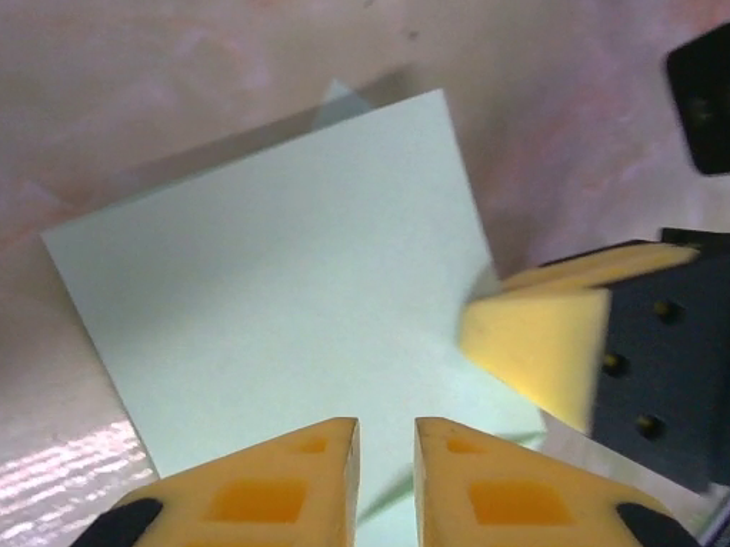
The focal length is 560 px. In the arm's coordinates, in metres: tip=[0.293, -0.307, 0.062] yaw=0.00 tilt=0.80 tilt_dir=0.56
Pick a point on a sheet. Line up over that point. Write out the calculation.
Sheet: at (280, 292)
Spot straight below the gripper: (252, 341)
Gap right in the picture ~ 0.007 m
Gap up in the picture ~ 0.011 m
Picture right, in the arm's axes = (cos(yaw), sin(yaw)) = (cos(0.00), sin(0.00)) = (1.000, 0.000)
Picture up, in the arm's axes = (-sin(yaw), cos(yaw)) = (0.000, 1.000)
Move = gap right * picture right + gap up * picture up = 0.007 * (1.000, 0.000) + 0.011 * (0.000, 1.000) = (0.007, 0.011) m
New position = tip + move = (0.293, -0.307) + (0.007, 0.011) = (0.300, -0.296) m
Distance to move = sqrt(0.007**2 + 0.011**2) = 0.013 m
Already lined up (within 0.02 m)? 0.013 < 0.02, so yes
